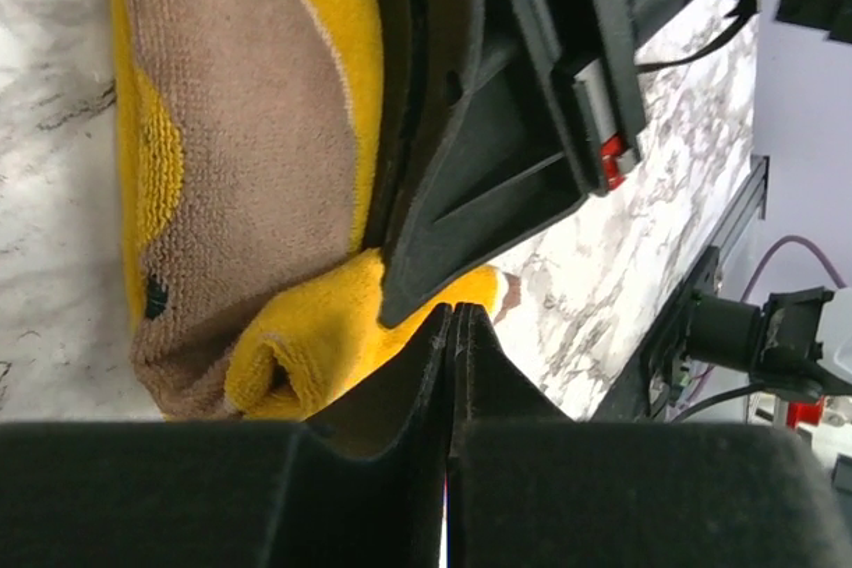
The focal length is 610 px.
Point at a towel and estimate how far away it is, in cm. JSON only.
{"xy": [246, 10], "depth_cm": 14.4}
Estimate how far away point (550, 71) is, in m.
0.17
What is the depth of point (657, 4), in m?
0.18
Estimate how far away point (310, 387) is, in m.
0.15
